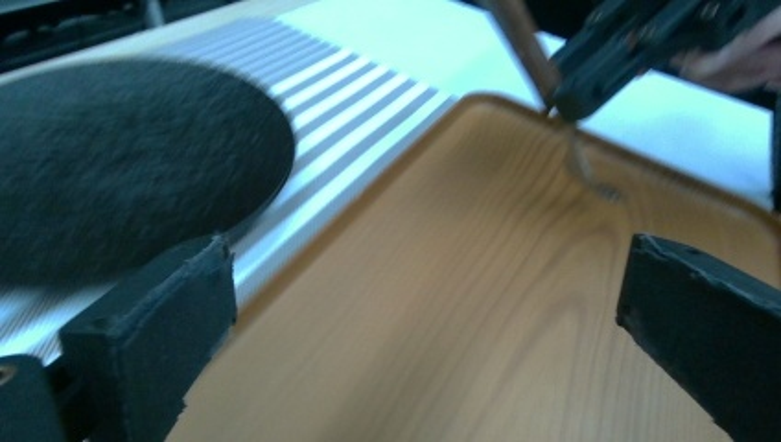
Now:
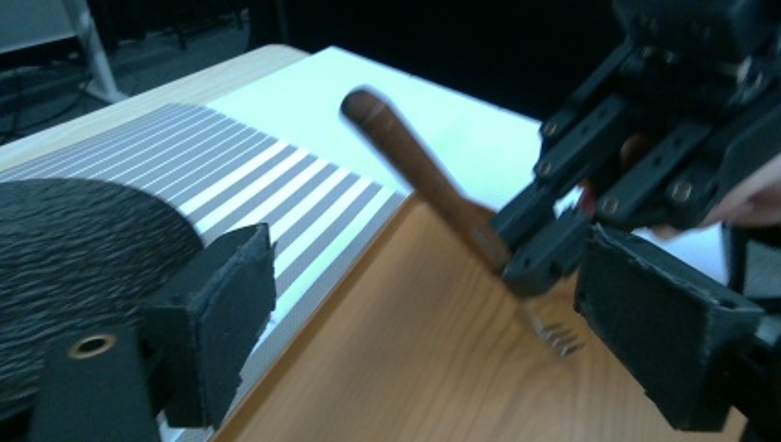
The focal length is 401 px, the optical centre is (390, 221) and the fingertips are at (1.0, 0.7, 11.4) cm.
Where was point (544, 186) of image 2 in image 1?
[593, 29]
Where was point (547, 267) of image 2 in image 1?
[592, 86]
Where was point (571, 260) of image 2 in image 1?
[611, 81]
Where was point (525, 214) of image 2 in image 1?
[578, 50]
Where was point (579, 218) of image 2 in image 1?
[621, 44]
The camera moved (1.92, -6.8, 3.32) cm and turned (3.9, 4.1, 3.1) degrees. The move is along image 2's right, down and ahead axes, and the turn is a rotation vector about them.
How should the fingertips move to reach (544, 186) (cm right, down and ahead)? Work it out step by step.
Same point in image 1: (593, 29)
Lens distortion: small
With the camera's turn undone = (593, 29) rotated by (-3.9, -4.1, -3.1) degrees = (544, 58)
Disparity in y = 58 - 186 = -128 px
Pixels from centre = 58 - 221 = -163 px
Depth = (focal length * move down - pixels from centre * move ahead) / disparity = (401 * (-6.8) - (-163) * 3.32) / (-128) = (-2726.8 - (-541.16)) / (-128) = -2185.64 / (-128) = 17.1 cm
Right of the camera = (x - centre x) * depth / focal length = (544 - 390) * 17.1 / 401 = 6.6 cm
Down from the camera = (y - centre y) * depth / focal length = (186 - 221) * 17.1 / 401 = -1.5 cm
Offset = (right, down, depth) - fingertips = (6.6, -1.5, 17.1) - (1.0, 0.7, 11.4) = (5.6, -2.2, 5.7) cm
Between the fingers? no
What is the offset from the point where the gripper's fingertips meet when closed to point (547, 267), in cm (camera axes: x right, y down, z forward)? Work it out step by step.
Same point in image 1: (592, 86)
Lens distortion: small
With the camera's turn undone = (592, 86) rotated by (-3.9, -4.1, -3.1) degrees = (547, 110)
Disparity in y = 110 - 267 = -157 px
Pixels from centre = 110 - 221 = -111 px
Depth = (focal length * move down - pixels from centre * move ahead) / disparity = (401 * (-6.8) - (-111) * 3.32) / (-157) = (-2726.8 - (-368.52)) / (-157) = -2358.28 / (-157) = 15.0 cm
Right of the camera = (x - centre x) * depth / focal length = (547 - 390) * 15.0 / 401 = 5.9 cm
Down from the camera = (y - centre y) * depth / focal length = (267 - 221) * 15.0 / 401 = 1.7 cm
Offset = (right, down, depth) - fingertips = (5.9, 1.7, 15.0) - (1.0, 0.7, 11.4) = (4.9, 1.0, 3.6) cm
Between the fingers? no
